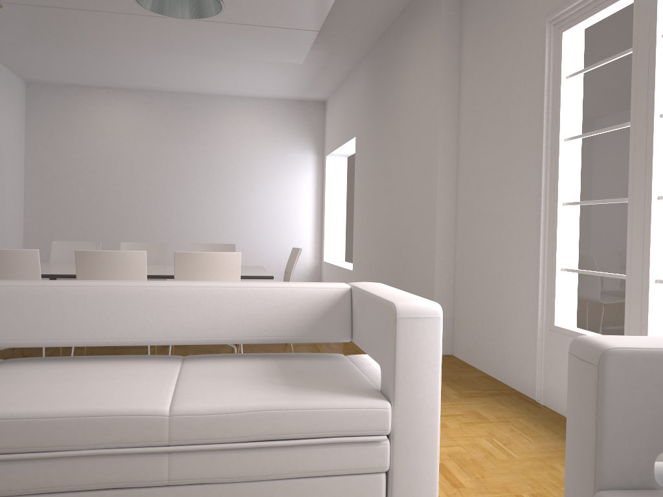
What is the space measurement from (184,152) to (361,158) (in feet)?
12.8

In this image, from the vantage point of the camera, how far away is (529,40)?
13.1 ft

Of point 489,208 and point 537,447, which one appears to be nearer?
point 537,447

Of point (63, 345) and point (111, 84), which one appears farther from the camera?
point (111, 84)

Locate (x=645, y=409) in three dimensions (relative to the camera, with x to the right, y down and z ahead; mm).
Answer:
(758, 418, 1386)

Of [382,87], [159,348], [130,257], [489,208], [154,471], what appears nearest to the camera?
[154,471]

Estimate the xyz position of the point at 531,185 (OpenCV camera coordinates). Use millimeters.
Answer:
(1364, -349, 3919)

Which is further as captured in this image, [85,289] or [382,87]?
[382,87]

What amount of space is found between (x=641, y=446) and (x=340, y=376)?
3.75 feet

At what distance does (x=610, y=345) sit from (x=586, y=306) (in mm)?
2140

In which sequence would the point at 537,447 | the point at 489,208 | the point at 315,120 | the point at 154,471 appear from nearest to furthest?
the point at 154,471
the point at 537,447
the point at 489,208
the point at 315,120

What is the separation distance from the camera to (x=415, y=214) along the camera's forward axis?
566cm

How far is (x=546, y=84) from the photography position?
12.2ft

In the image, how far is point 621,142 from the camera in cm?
312

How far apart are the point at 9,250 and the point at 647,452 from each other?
12.5ft

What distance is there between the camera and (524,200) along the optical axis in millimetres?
4007

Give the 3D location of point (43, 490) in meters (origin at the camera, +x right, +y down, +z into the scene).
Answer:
(-0.90, 0.79, 1.79)

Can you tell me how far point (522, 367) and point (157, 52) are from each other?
19.3ft

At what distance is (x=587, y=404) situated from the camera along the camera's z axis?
1430 mm

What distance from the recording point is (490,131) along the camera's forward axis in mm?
4530

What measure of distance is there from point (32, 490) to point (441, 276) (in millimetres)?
3902

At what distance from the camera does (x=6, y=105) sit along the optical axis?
29.2 ft

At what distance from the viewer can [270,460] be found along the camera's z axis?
1915 mm
